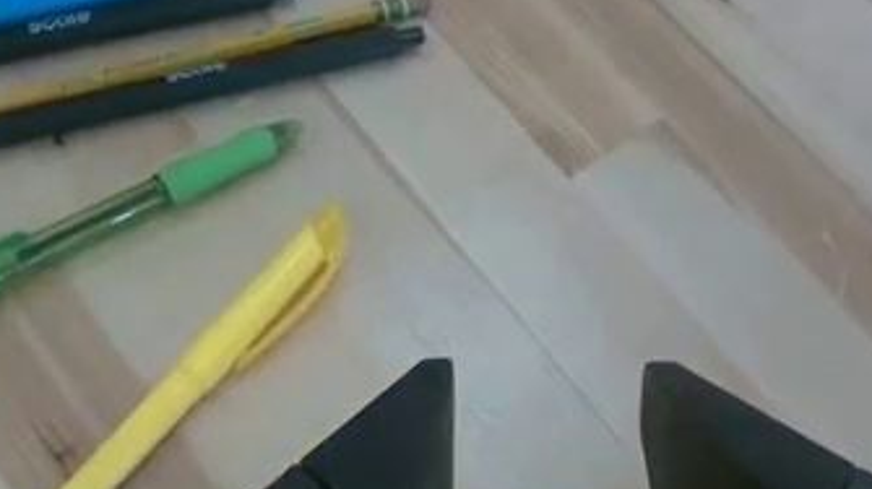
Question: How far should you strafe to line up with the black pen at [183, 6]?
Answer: Something like 10.2 centimeters to the left.

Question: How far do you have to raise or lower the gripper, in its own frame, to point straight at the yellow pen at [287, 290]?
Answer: Move 3.6 centimeters down.

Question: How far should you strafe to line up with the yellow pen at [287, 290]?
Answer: Something like 6.1 centimeters to the left.

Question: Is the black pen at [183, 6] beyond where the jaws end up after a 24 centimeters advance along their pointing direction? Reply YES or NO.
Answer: NO

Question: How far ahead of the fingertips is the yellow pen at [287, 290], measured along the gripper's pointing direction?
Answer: Close to 11.7 centimeters.

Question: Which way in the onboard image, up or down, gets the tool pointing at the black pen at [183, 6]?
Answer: That's a move up.

